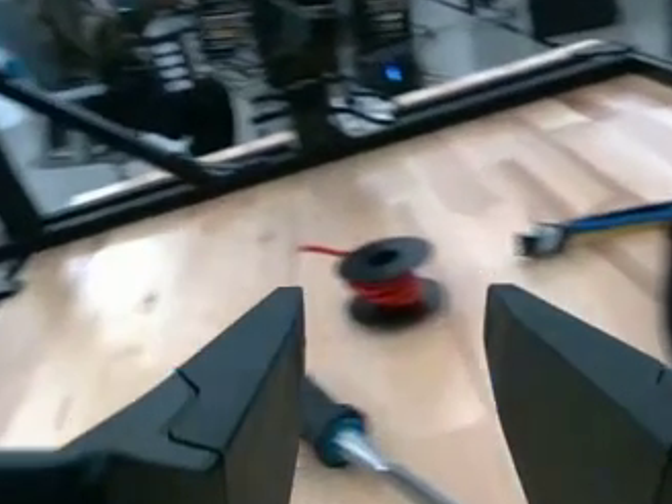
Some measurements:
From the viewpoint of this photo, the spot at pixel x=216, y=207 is 731 mm away.
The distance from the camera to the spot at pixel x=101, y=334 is 545 mm.
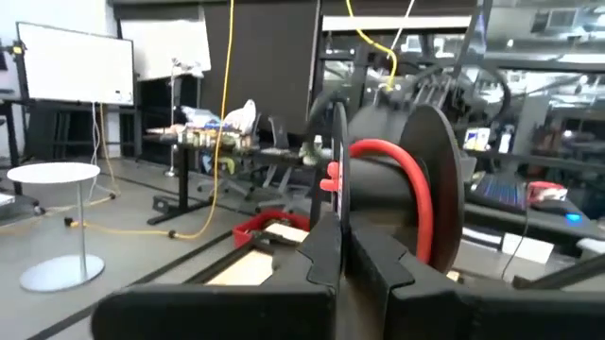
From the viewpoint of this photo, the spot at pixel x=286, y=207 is 3231 mm away.
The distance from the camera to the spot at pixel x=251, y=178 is 3656 mm.
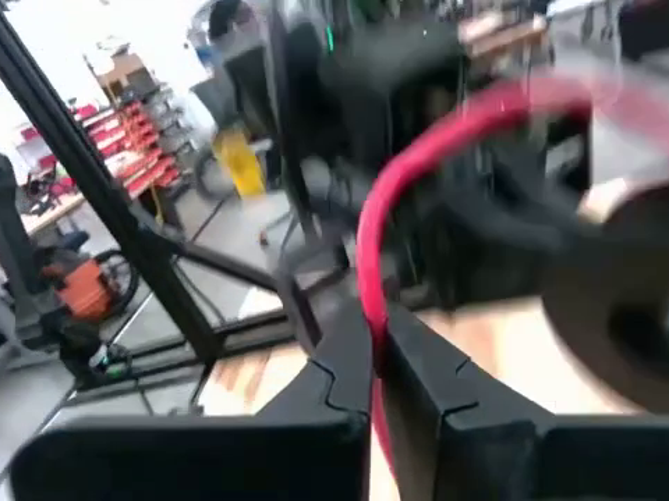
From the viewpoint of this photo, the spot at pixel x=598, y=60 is 3373 mm away.
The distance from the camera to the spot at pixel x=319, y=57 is 227 mm.
